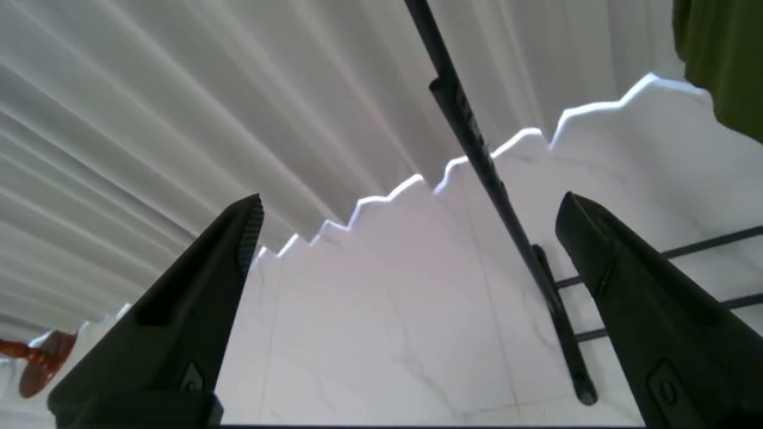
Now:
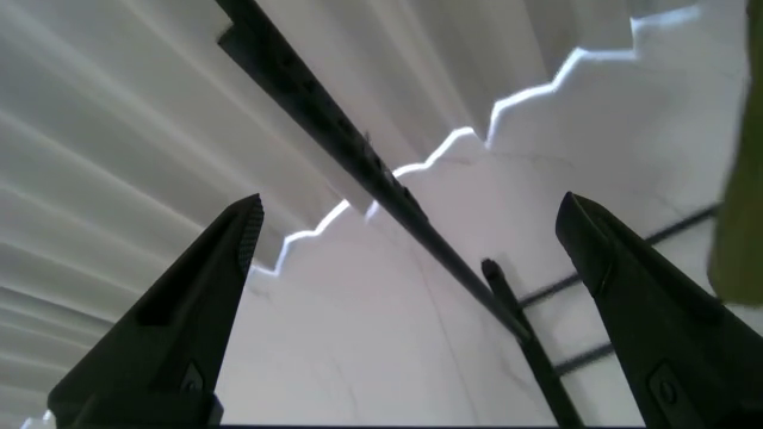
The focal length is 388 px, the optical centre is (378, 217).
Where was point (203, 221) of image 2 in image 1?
[298, 174]
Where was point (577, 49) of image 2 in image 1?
[649, 75]
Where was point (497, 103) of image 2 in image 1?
[566, 111]
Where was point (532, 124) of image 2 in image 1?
[594, 136]
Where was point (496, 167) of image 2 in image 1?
[555, 168]
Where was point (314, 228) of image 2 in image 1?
[386, 194]
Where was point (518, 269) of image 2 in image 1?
[559, 256]
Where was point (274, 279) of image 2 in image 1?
[346, 233]
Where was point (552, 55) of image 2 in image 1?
[625, 78]
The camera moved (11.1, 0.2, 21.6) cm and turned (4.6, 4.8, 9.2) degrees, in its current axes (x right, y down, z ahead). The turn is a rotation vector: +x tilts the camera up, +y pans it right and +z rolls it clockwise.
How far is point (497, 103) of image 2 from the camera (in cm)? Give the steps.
Match in image 1: (566, 111)
Lens distortion: small
Corrected for the turn = (566, 111) rotated by (-4.6, -4.8, -9.2) degrees = (508, 122)
Parallax in y = 122 − 103 = 19 px
Pixels from centre = 122 − 217 = -95 px
Depth = (focal length × move down − pixels from centre × move ahead) / parallax = (388 × 0.2 − (-95) × 21.6) / 19 = (77.6 − (-2052)) / 19 = 2129.6 / 19 = 112.1 cm
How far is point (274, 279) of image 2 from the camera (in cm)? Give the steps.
Match in image 1: (346, 233)
Lens distortion: small
Corrected for the turn = (346, 233) rotated by (-4.6, -4.8, -9.2) degrees = (318, 272)
Parallax in x = 318 − 274 = 44 px
Pixels from centre = 318 − 378 = -60 px
Depth = (focal length × move right − pixels from centre × move ahead) / parallax = (388 × 11.1 − (-60) × 21.6) / 44 = (4306.8 − (-1296)) / 44 = 5602.8 / 44 = 127.3 cm
